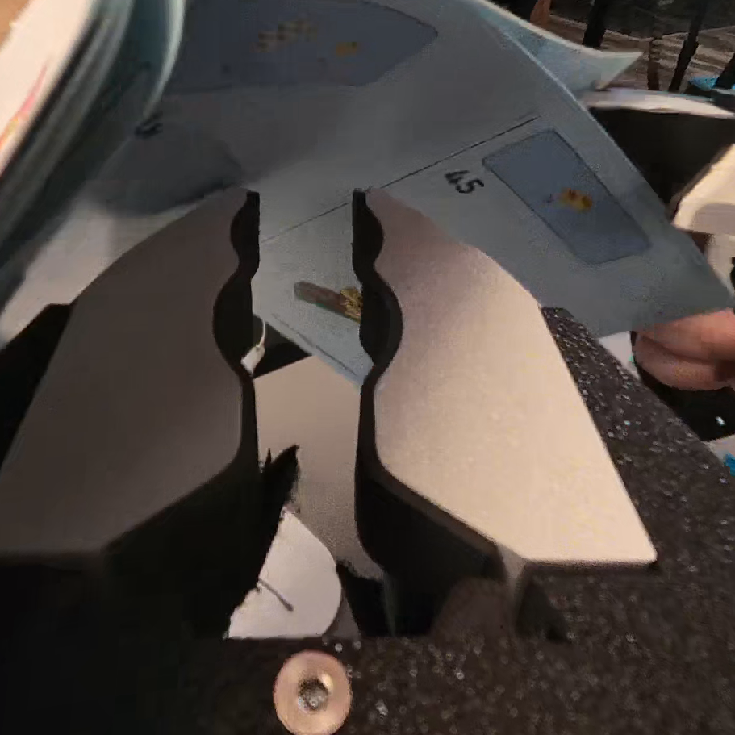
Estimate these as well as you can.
Estimate the real-world distance between the spot at (46, 419) and the booklet @ (311, 89).
~7.3 cm
What's the z-distance of the booklet @ (311, 89) from the camera?
11.2 cm, roughly.
How much is the distance from the spot at (442, 73) to the spot at (434, 491)?
Approximately 8.2 cm.
depth of the spot at (483, 304)
About 9.7 cm.
What margin of depth does the spot at (580, 368) have over the spot at (102, 547)?
2.4 cm farther.
What depth does the camera see the spot at (434, 491) at?
7.4 cm, roughly.
In this picture, how far from the camera is the spot at (144, 93)?
7.4 cm, roughly.
